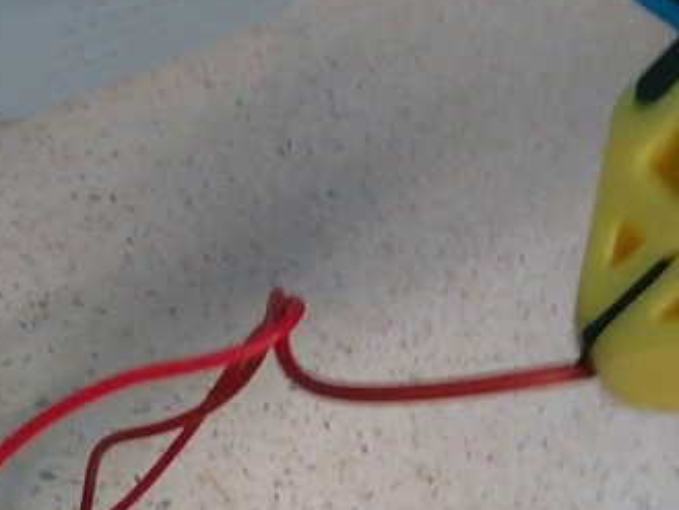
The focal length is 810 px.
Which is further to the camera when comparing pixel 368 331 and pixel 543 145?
pixel 543 145

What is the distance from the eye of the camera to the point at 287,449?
0.933 feet

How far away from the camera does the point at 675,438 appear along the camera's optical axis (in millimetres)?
360

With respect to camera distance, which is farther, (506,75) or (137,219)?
(506,75)

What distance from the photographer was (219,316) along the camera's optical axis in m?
0.310

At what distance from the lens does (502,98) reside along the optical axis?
486 mm

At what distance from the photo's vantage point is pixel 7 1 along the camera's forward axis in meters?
0.251

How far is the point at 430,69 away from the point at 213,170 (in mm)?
176

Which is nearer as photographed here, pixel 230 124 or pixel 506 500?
pixel 506 500

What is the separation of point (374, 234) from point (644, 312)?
0.260m

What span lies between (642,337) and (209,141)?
0.284 metres

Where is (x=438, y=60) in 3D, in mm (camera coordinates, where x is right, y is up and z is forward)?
(57, 114, 488)

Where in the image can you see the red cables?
(281, 319)

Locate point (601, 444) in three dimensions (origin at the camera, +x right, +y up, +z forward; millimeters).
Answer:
(107, -78, 341)

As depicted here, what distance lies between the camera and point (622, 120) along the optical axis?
126 mm

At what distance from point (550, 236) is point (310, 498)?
206mm

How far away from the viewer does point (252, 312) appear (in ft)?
1.040

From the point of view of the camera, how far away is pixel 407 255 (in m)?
0.371
